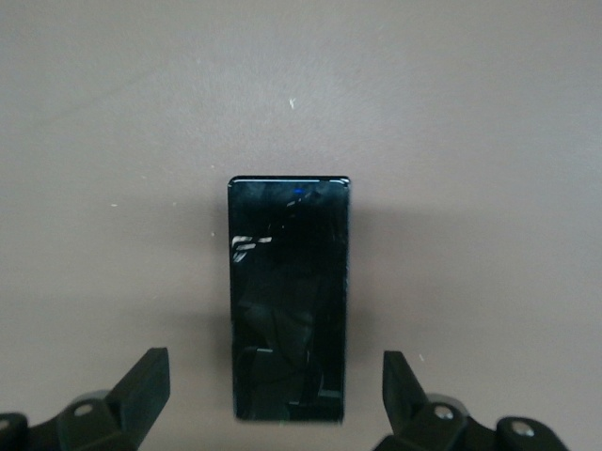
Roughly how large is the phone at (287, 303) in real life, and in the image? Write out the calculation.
True size ≈ 14.6 cm
Endpoints: (286, 420), (289, 177)
Size in the image = √((289 − 286)² + (420 − 177)²) = 243 px
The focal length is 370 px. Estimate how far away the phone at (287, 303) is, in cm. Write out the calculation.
Distance = focal length × true size / size in the image = 370 × 14.6 / 243 = 22.2 cm
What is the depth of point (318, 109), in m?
0.21
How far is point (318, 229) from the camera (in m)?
0.20
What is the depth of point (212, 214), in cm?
22.1
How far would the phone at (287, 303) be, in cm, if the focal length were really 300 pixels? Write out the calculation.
Distance = focal length × true size / size in the image = 300 × 14.6 / 243 = 18.0 cm
